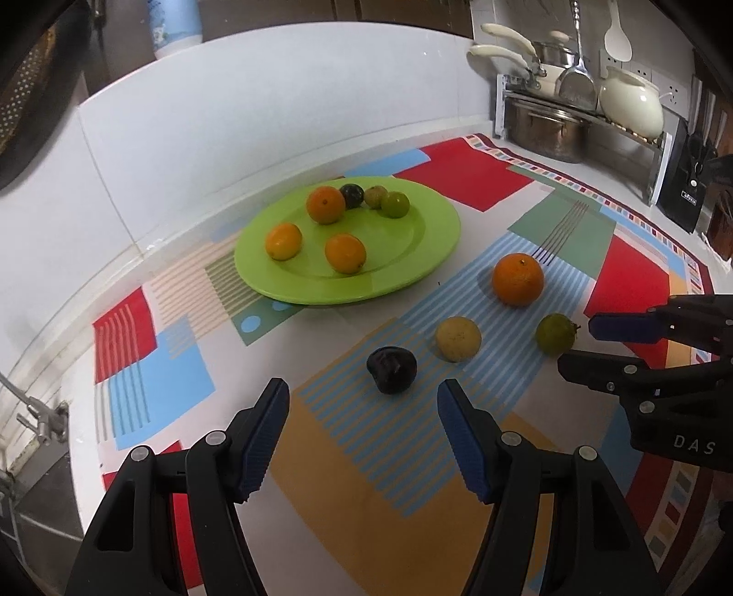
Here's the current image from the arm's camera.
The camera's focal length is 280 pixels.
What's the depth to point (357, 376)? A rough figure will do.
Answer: 17 cm.
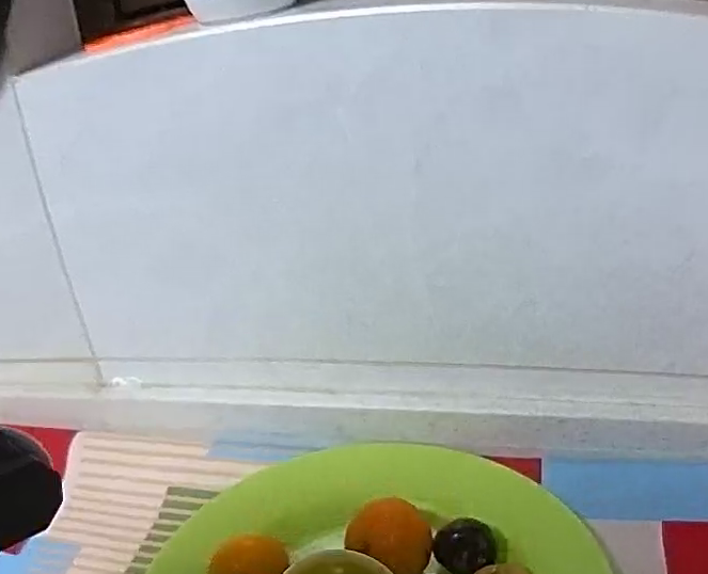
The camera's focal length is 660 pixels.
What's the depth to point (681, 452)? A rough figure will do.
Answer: 32 cm.
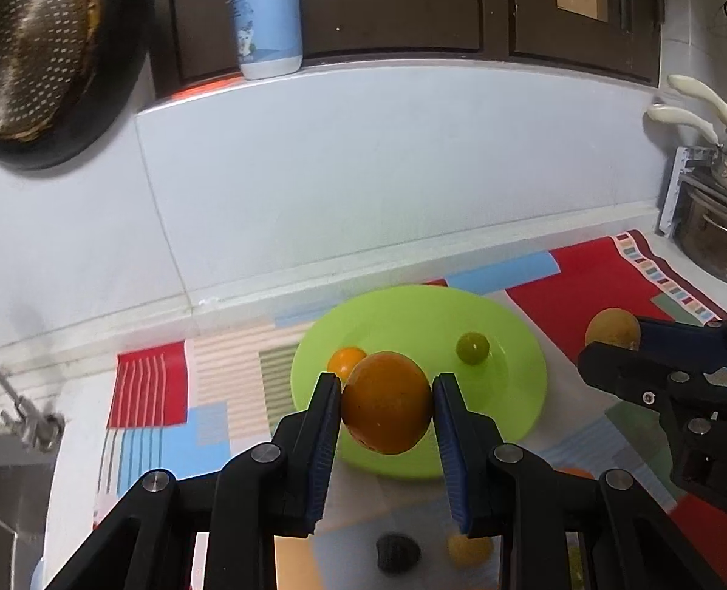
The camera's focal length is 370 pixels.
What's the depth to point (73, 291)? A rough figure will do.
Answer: 31 cm.
